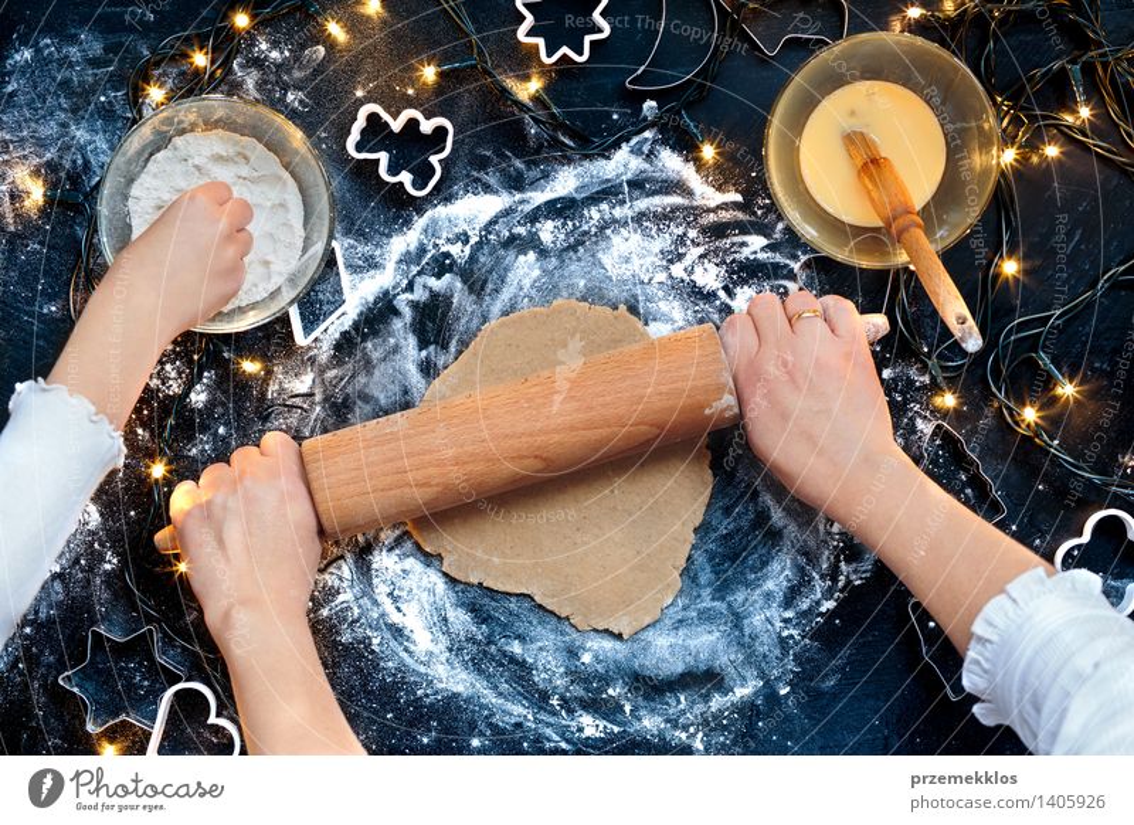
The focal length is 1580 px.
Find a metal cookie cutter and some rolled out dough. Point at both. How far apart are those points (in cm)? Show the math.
Metal cookie cutter: pixel (105, 669), depth ≈ 96.8 cm
Rolled out dough: pixel (577, 513), depth ≈ 96.2 cm
Offset in the image plane ≈ 30.5 cm
Depth offset = 96.8 − 96.2 = 0.6 cm
Distance = √(offset in the image plane² + depth offset²) = √(30.5² + 0.6²) = 30.5 cm
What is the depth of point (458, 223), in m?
0.987
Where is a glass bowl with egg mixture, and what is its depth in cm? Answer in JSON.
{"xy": [954, 142], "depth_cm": 95.7}
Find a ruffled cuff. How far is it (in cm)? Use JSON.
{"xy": [70, 418], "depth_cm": 89.2}
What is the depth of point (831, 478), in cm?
92.5
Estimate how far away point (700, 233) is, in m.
0.989
